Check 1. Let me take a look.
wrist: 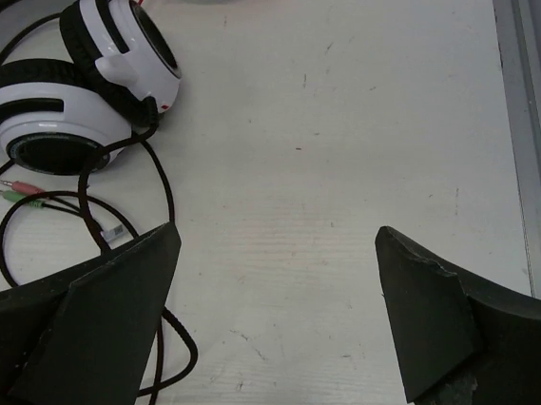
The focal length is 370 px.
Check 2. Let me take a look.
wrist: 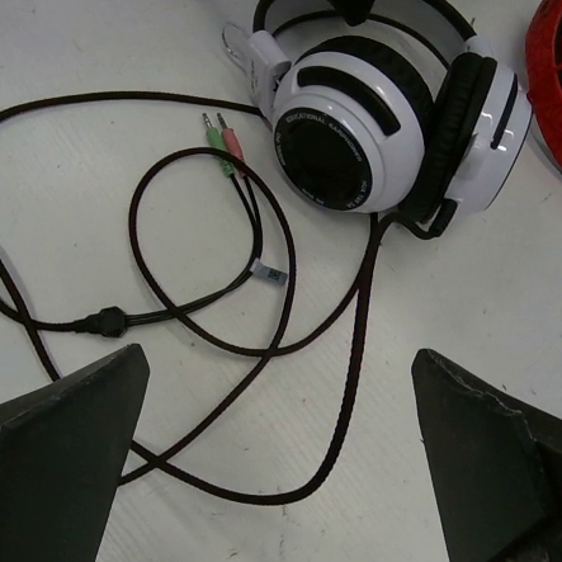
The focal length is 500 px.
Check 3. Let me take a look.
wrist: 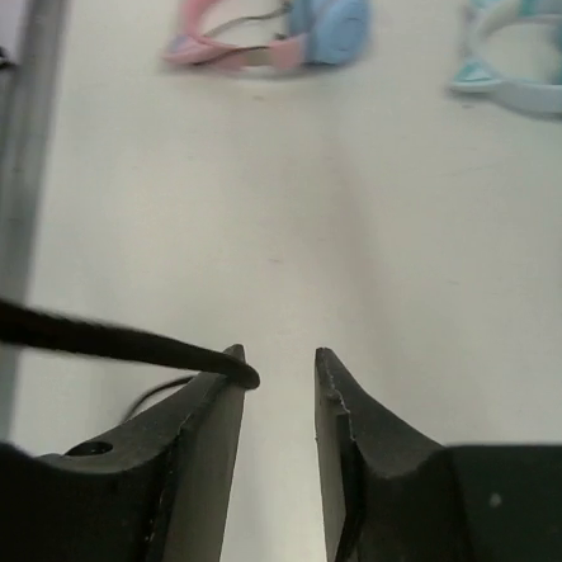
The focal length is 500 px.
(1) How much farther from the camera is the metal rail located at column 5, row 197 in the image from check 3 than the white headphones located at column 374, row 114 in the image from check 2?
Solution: 20.0 centimetres
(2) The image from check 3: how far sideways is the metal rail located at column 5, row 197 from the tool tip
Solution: Left 26.5 centimetres
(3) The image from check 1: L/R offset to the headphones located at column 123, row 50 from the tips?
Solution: Left 11.1 centimetres
